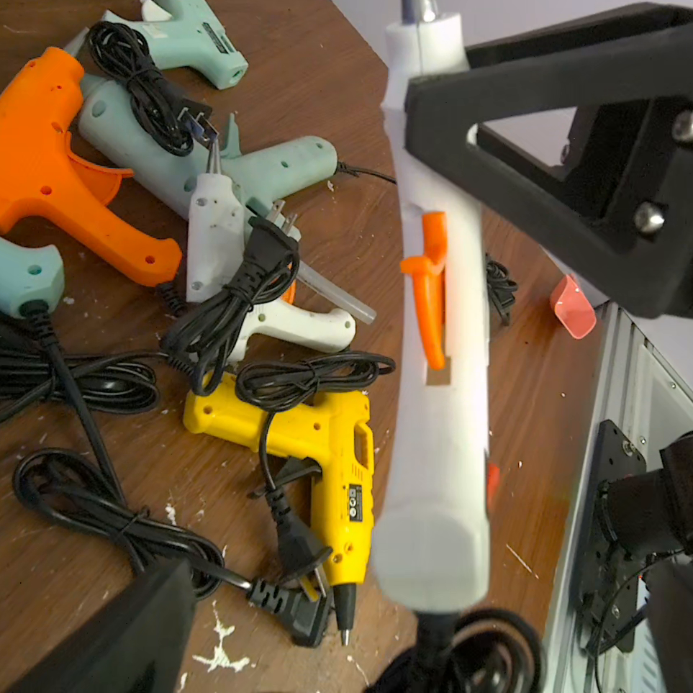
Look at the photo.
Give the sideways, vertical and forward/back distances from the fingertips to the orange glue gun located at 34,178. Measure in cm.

19.4 cm to the left, 2.7 cm up and 18.5 cm forward to reach the orange glue gun located at 34,178.

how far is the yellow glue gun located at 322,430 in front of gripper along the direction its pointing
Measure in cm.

Looks like 16.3 cm.

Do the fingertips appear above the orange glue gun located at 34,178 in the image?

No.

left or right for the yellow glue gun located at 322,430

Looks like left.

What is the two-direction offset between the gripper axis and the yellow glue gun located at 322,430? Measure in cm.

In the tool frame, pointing the fingers straight at the yellow glue gun located at 322,430 calls for a shift of 5.4 cm to the left and 11.0 cm down.

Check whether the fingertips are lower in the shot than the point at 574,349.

Yes.

